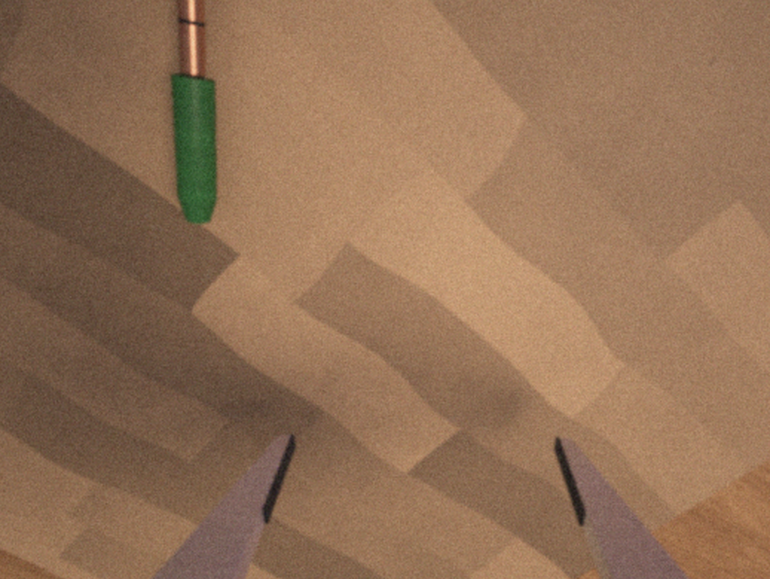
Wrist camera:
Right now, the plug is 12 centimetres from the gripper tips.
